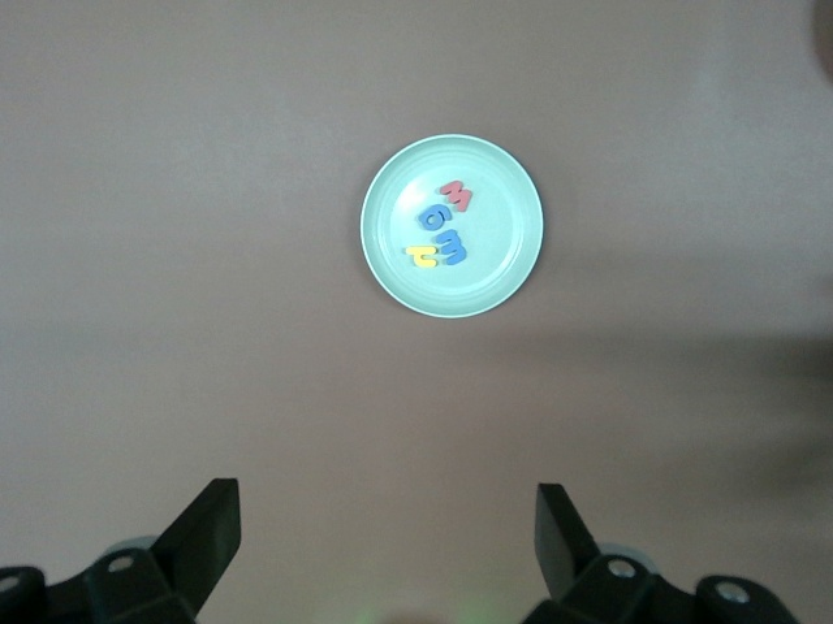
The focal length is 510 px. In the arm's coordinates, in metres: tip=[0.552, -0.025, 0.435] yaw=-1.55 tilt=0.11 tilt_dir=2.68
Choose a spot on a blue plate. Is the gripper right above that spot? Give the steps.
Blue plate: pixel (452, 217)
Going straight down, the gripper lands at: (431, 301)
Offset right in the image ≈ 0.025 m
Offset up in the image ≈ 0.096 m
Image right, in the arm's axes = (cos(yaw), sin(yaw)) = (cos(-1.55), sin(-1.55)) = (0.021, -1.000)
Image up, in the arm's axes = (-sin(yaw), cos(yaw)) = (1.000, 0.021)
Move = offset right × image right + offset up × image up = 0.025 × (0.021, -1.000) + 0.096 × (1.000, 0.021) = (0.097, -0.023) m
Target = tip + move = (0.552, -0.025) + (0.097, -0.023) = (0.649, -0.048) m
Length of the move = √(0.097² + (-0.023)²) = 0.100 m
Lined up (within 0.02 m)? 0.100 ≥ 0.02, so no
